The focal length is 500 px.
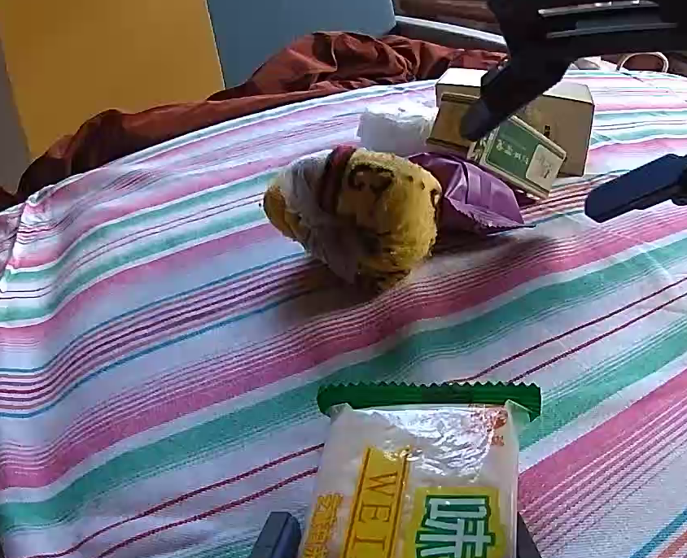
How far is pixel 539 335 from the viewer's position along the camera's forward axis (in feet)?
0.552

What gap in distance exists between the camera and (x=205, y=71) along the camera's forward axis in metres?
0.848

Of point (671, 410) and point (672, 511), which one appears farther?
point (671, 410)

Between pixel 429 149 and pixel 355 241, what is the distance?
3.29 inches

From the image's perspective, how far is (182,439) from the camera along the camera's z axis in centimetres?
14.6

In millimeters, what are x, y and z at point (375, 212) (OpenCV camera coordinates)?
(11, -23, 173)

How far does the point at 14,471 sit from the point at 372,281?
15.6cm

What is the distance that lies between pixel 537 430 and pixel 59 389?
0.178 metres

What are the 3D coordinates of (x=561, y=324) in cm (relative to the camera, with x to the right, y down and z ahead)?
(8.0, 1.4, 17.3)

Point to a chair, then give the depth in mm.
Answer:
[112, 13], 739 mm

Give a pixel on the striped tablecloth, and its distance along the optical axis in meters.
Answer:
(681, 355), 0.153 meters

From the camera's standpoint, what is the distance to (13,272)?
0.265 metres

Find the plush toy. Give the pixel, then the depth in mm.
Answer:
(364, 218), 176 mm

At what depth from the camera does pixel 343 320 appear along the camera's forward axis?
18.4 cm

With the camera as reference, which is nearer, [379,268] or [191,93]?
[379,268]

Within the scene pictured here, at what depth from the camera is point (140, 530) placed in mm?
120

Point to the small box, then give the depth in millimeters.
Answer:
[518,153], 230 millimeters

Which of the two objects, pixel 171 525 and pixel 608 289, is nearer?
pixel 171 525

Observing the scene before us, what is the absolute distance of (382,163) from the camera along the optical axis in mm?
179

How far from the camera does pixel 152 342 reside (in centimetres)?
18.7

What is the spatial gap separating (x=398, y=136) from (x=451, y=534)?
0.235 m
